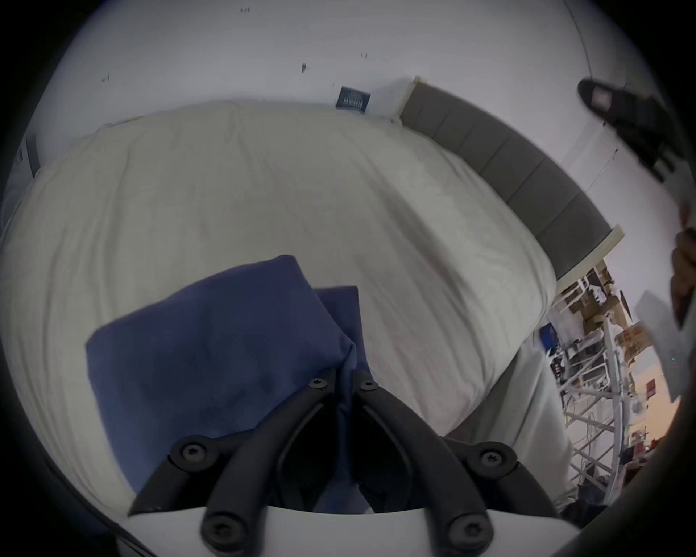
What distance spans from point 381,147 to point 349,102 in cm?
67.4

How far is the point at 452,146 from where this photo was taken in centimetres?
69.8

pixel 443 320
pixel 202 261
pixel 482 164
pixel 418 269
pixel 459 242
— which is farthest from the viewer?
pixel 482 164

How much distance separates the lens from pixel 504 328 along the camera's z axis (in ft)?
0.911

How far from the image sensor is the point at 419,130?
0.820m

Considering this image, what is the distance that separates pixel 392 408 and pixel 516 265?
533 mm

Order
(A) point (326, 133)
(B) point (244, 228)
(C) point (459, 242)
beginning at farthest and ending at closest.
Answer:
1. (A) point (326, 133)
2. (C) point (459, 242)
3. (B) point (244, 228)

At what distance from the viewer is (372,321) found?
0.209m

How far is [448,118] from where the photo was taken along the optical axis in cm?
66.7

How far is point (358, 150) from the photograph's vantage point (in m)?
0.436

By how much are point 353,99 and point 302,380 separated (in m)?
1.252

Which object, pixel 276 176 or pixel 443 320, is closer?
pixel 443 320

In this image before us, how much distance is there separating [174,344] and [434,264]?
31.8 centimetres

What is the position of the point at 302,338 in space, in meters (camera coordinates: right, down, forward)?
(-0.029, 0.037, 0.125)

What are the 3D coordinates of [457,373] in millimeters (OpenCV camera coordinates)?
(130, 112, 208)

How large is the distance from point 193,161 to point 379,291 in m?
0.364

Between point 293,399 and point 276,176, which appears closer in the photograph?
point 293,399

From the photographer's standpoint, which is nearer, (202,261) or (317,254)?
(202,261)

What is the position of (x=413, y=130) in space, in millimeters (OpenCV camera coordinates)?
(336, -769, 849)

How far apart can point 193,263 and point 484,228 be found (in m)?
0.578

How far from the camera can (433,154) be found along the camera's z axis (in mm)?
628

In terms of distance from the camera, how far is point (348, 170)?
0.360 m

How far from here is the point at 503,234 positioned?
0.464 metres
